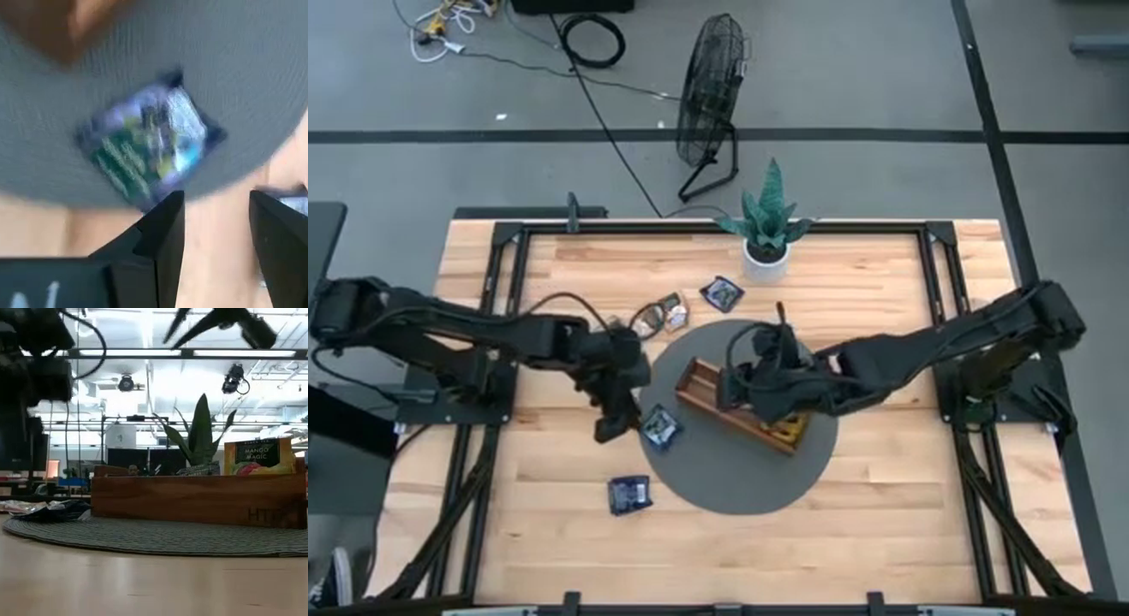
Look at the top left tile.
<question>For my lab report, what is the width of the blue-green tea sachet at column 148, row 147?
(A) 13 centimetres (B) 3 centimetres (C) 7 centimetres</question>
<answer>C</answer>
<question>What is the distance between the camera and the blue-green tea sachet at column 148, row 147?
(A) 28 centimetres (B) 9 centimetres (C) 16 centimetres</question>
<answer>C</answer>
